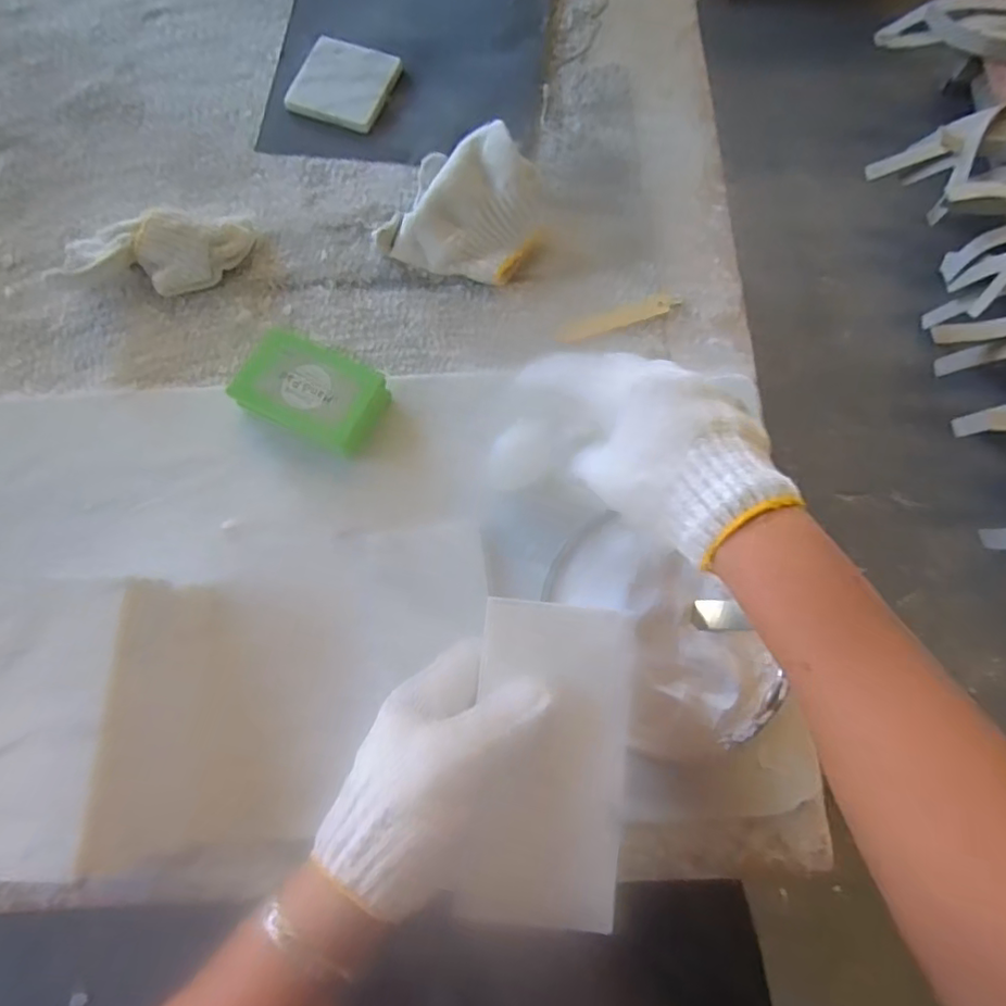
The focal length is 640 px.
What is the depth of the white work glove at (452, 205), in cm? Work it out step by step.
Opposite edges: (373, 232), (542, 232)
Real size ≈ 12.9 cm
Size in the image = 542 − 373 = 169 px
Distance from the camera = focal length × real size / size in the image = 640 × 12.9 / 169 = 48.9 cm
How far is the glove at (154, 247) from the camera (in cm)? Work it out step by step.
Opposite edges: (47, 276), (259, 234)
Real size ≈ 16.5 cm
Size in the image = √((259 − 47)² + (276 − 234)²) = 216 px
Distance from the camera = focal length × real size / size in the image = 640 × 16.5 / 216 = 48.9 cm
